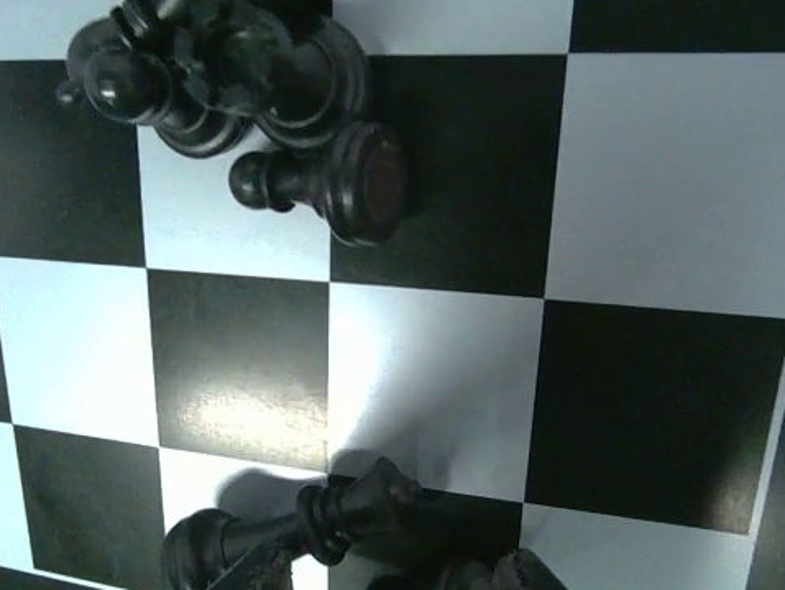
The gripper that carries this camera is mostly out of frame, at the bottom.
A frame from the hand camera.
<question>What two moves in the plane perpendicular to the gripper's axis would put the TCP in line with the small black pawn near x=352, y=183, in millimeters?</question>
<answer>Left 6 millimetres / up 55 millimetres.</answer>
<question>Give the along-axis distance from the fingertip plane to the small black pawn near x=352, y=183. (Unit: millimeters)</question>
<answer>10 millimetres.</answer>
